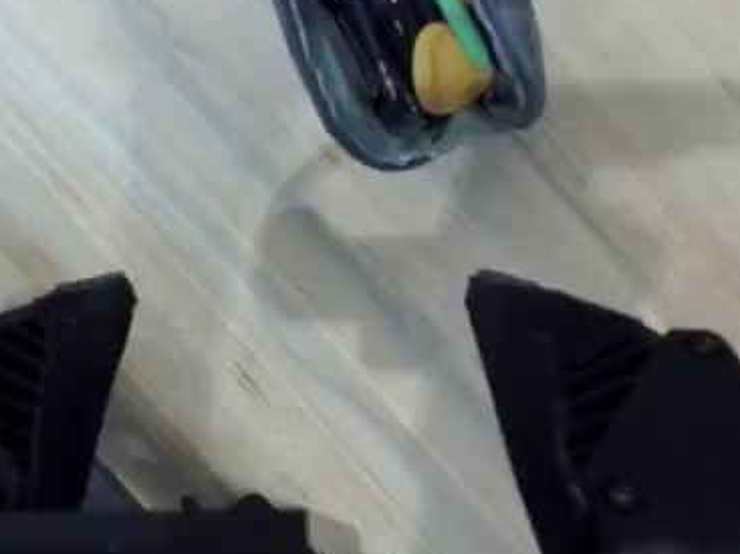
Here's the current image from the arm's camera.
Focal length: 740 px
point (23,496) distance from viewpoint = 132 mm
point (39,99) z distance from camera = 400 mm
distant one of point (478,91), point (91,413) = point (478,91)
real distance point (59,442) to point (138,202) = 273 mm
farther from lens, point (337,337) or point (59,442) = point (337,337)
